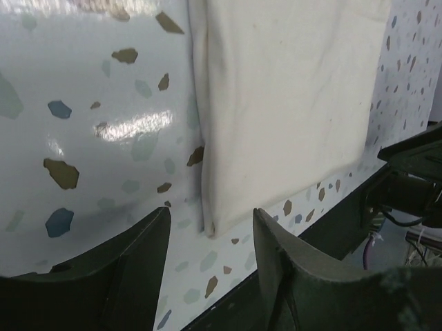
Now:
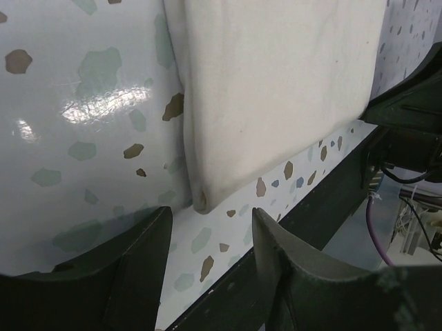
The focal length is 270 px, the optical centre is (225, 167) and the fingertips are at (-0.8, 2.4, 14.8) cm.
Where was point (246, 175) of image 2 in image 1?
[248, 210]
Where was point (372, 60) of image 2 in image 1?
[365, 117]
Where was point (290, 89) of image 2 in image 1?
[287, 144]
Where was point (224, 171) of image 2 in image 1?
[231, 204]
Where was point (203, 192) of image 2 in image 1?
[213, 221]
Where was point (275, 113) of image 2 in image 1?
[274, 162]
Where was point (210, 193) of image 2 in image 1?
[218, 222]
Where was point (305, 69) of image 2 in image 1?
[301, 128]
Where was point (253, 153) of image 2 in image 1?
[255, 193]
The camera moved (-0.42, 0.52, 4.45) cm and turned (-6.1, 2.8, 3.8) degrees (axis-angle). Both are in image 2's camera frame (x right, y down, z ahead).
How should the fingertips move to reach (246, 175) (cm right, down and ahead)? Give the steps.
Same point in image 1: (248, 210)
Lens distortion: small
Without the rotation = (248, 210) rotated by (6.1, -2.8, -3.8) degrees = (236, 180)
Disparity in x = 236 - 246 = -10 px
Pixels from centre = 236 - 225 = 11 px
Depth = (focal length × move right - pixels from centre × move ahead) / disparity = (270 × (-0.42) - 11 × 4.45) / (-10) = (-113.4 - 48.95) / (-10) = -162.35 / (-10) = 16.2 cm
Right of the camera = (x - centre x) × depth / focal length = (246 - 225) × 16.2 / 270 = 1.3 cm
Down from the camera = (y - centre y) × depth / focal length = (175 - 167) × 16.2 / 270 = 0.5 cm
From the fingertips = (right, down, depth) - fingertips = (1.3, 0.5, 16.2) - (-0.8, 2.4, 14.8) = (2.1, -1.9, 1.4) cm
Is that point where the fingertips would close? no
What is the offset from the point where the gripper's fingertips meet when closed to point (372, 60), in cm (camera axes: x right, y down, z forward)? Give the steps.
Same point in image 1: (365, 117)
Lens distortion: small
Without the rotation = (365, 117) rotated by (6.1, -2.8, -3.8) degrees = (348, 79)
Disparity in x = 348 - 372 = -24 px
Pixels from centre = 348 - 225 = 123 px
Depth = (focal length × move right - pixels from centre × move ahead) / disparity = (270 × (-0.42) - 123 × 4.45) / (-24) = (-113.4 - 547.35) / (-24) = -660.75 / (-24) = 27.5 cm
Right of the camera ≈ 15.2 cm
Down from the camera ≈ -11.1 cm
From the fingertips = (right, down, depth) - fingertips = (15.2, -11.1, 27.5) - (-0.8, 2.4, 14.8) = (16.0, -13.5, 12.7) cm
Is that point where the fingertips would close? no
